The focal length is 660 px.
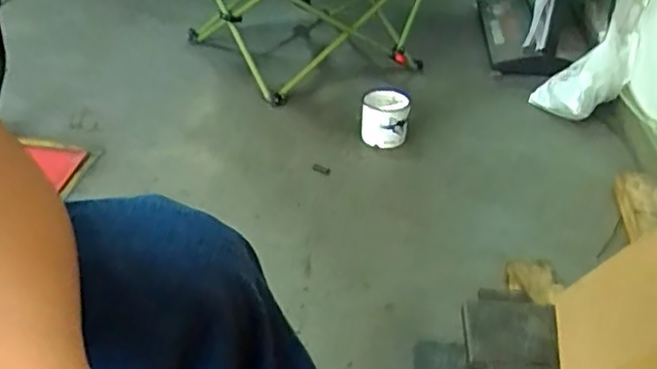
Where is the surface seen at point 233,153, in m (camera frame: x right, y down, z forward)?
(-0.214, -0.069, 1.519)

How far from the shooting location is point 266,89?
65.45 inches

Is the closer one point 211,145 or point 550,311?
point 550,311

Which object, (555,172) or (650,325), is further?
(555,172)

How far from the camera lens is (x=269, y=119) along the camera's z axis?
5.290ft

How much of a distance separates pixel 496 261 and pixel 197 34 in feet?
3.58

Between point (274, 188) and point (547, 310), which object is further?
point (274, 188)

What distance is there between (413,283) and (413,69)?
0.84 metres

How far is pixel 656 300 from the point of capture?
560 millimetres

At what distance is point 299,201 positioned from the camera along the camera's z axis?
1415 mm

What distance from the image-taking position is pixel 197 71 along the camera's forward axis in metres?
1.80

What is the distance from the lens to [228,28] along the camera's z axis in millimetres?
1776

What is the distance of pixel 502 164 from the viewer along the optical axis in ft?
5.07

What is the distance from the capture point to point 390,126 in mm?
1465

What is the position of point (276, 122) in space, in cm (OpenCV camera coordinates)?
(-12.3, -14.8, 159.7)

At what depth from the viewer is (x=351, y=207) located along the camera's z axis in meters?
1.40

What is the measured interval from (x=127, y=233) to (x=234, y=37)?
4.856 ft

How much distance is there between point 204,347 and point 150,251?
56 mm

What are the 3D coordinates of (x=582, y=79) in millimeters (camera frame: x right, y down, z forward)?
(622, -257, 1598)

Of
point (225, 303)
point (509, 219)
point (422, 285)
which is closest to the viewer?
point (225, 303)

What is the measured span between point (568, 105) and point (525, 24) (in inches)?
35.50

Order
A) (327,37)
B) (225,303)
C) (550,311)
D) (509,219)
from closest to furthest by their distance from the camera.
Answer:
1. (225,303)
2. (550,311)
3. (509,219)
4. (327,37)

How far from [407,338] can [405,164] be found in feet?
1.75
